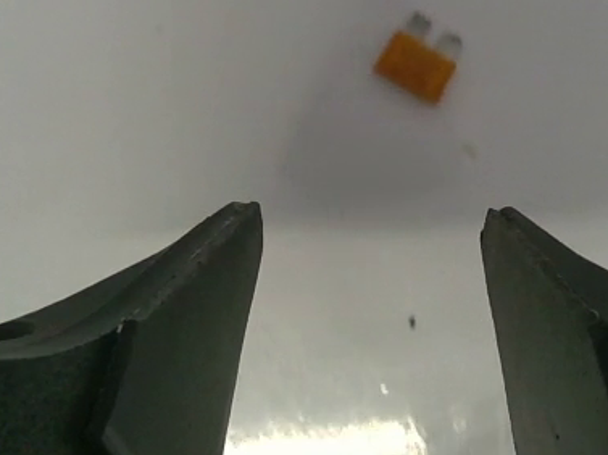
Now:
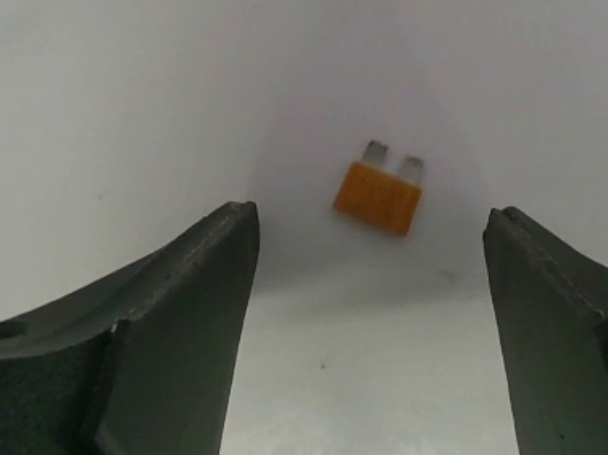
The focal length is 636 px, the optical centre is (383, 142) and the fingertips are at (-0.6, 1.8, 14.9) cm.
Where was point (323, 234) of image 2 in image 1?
[359, 98]
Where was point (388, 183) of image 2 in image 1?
[427, 55]
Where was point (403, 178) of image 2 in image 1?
[442, 51]
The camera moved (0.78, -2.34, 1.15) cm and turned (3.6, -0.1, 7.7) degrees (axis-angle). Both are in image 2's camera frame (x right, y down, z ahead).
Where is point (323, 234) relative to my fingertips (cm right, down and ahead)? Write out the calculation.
In image 1: (359, 98)
Lens distortion: small
With the camera's turn undone = (359, 98) rotated by (-3.6, 0.1, -7.7) degrees = (357, 141)
Shift in y = 141 − 234 = -93 px
Pixels from centre = 141 − 142 = -1 px
Depth = (focal length × move down − pixels from centre × move ahead) ÷ shift = (636 × (-2.34) − (-1) × 1.15) ÷ (-93) = (-1488.24 − (-1.15)) ÷ (-93) = -1487.09 ÷ (-93) = 16.0 cm
Right of the camera = (x − centre x) × depth ÷ focal length = (323 − 383) × 16.0 ÷ 636 = -1.5 cm
Down from the camera = (y − centre y) × depth ÷ focal length = (234 − 142) × 16.0 ÷ 636 = 2.3 cm
From the fingertips = (right, down, depth) − fingertips = (-1.5, 2.3, 16.0) − (-0.6, 1.8, 14.9) = (-0.9, 0.5, 1.1) cm
Is that point where the fingertips would close? maybe
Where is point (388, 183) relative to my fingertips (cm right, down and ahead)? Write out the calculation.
In image 1: (427, 55)
Lens distortion: small
With the camera's turn undone = (427, 55) rotated by (-3.6, 0.1, -7.7) degrees = (419, 90)
Shift in y = 90 − 183 = -93 px
Pixels from centre = 90 − 142 = -52 px
Depth = (focal length × move down − pixels from centre × move ahead) ÷ shift = (636 × (-2.34) − (-52) × 1.15) ÷ (-93) = (-1488.24 − (-59.8)) ÷ (-93) = -1428.44 ÷ (-93) = 15.4 cm
Right of the camera = (x − centre x) × depth ÷ focal length = (388 − 383) × 15.4 ÷ 636 = 0.1 cm
Down from the camera = (y − centre y) × depth ÷ focal length = (183 − 142) × 15.4 ÷ 636 = 1.0 cm
From the fingertips = (right, down, depth) − fingertips = (0.1, 1.0, 15.4) − (-0.6, 1.8, 14.9) = (0.7, -0.8, 0.5) cm
Is that point where the fingertips would close? maybe
